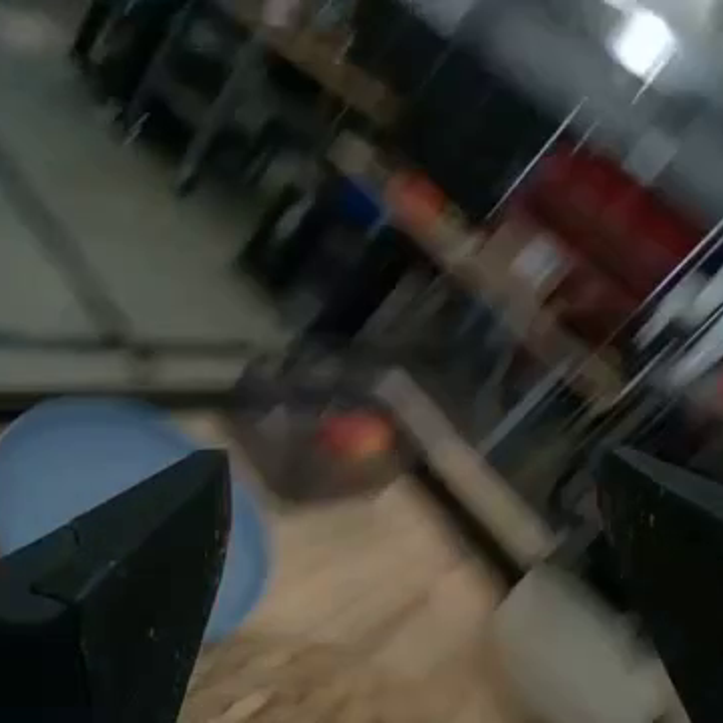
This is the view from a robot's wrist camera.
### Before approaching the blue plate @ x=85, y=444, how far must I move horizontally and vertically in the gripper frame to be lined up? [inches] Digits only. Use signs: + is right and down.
(-8.3, 6.0)

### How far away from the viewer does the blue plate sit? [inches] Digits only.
18.1

